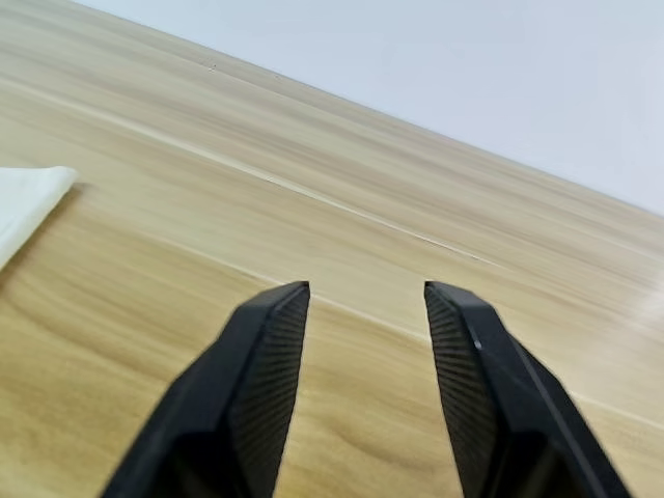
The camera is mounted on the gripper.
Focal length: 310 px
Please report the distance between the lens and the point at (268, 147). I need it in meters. About 0.318 m.
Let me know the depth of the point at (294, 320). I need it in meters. About 0.083 m.
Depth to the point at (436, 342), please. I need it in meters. About 0.085 m.
